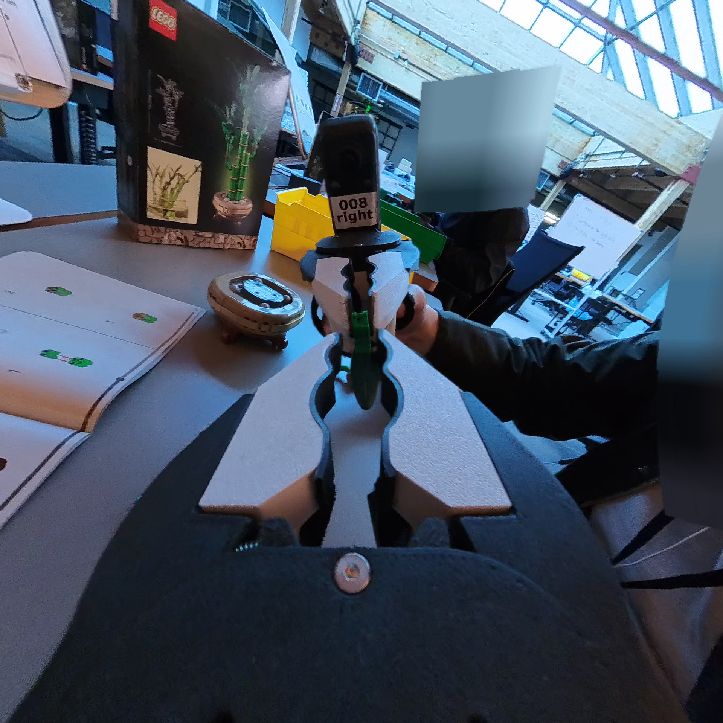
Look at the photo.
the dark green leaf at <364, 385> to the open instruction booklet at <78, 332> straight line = 0.263 metres
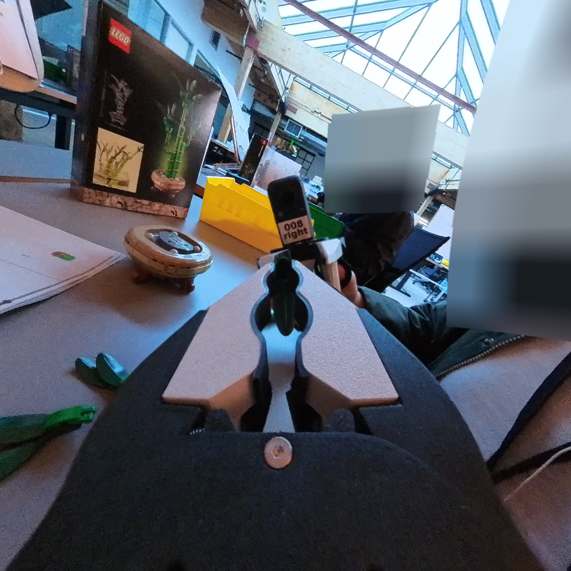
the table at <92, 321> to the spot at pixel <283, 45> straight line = 6.832 metres
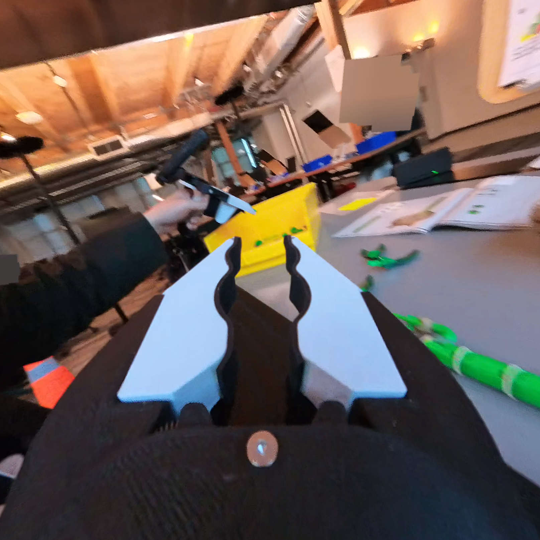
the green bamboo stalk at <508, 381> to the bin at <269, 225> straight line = 0.667 metres
